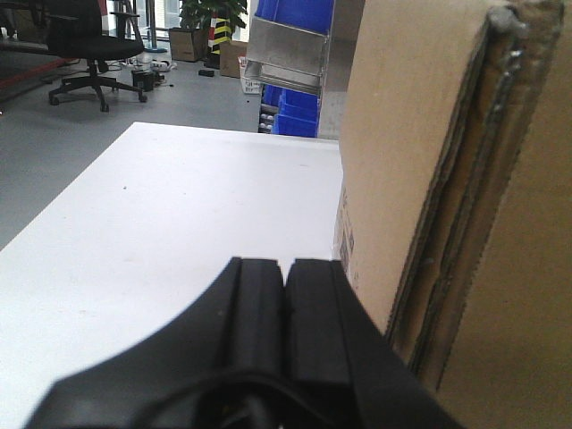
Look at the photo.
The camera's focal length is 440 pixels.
am i right that the table at (161, 233) is further from camera than the point at (485, 298)
True or false? True.
What's the camera depth reading for the box at (403, 179)? About 13.1 centimetres.
From the camera, how far is the point at (538, 313)? About 11.4 centimetres.
For this image, determine the depth of the point at (506, 243). About 11.0 centimetres.
For this image, is the point at (480, 303) less than 9 centimetres away from the camera? True or false? False.
What's the camera depth reading for the point at (355, 136)? About 25.0 centimetres.
How far from the camera would you say the point at (325, 147) is? About 73.8 centimetres.
